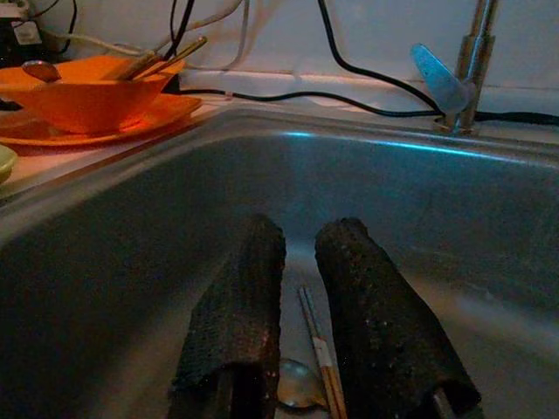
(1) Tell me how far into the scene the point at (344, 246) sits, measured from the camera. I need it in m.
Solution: Approximately 0.081 m.
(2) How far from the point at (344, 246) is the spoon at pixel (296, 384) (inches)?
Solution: Approximately 11.0 in.
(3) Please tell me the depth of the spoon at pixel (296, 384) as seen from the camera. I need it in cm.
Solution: Approximately 31.4 cm.
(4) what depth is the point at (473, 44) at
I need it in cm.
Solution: Approximately 32.2 cm.
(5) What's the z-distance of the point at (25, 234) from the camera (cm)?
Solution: Approximately 22.3 cm.
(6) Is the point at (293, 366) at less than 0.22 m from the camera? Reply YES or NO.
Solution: NO.
